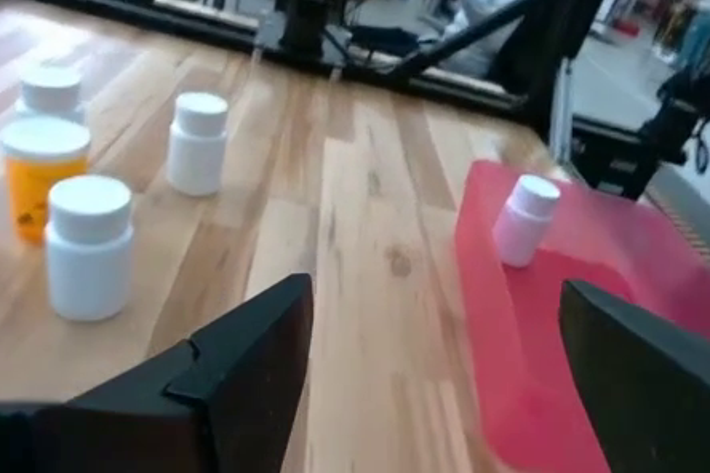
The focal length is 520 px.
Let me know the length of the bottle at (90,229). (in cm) Around 8 centimetres long.
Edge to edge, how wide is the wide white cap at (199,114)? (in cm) I'd put it at 4 centimetres.
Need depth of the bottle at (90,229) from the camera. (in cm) Estimated at 25 centimetres.
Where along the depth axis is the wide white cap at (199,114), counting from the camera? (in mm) Somewhere near 370 millimetres.
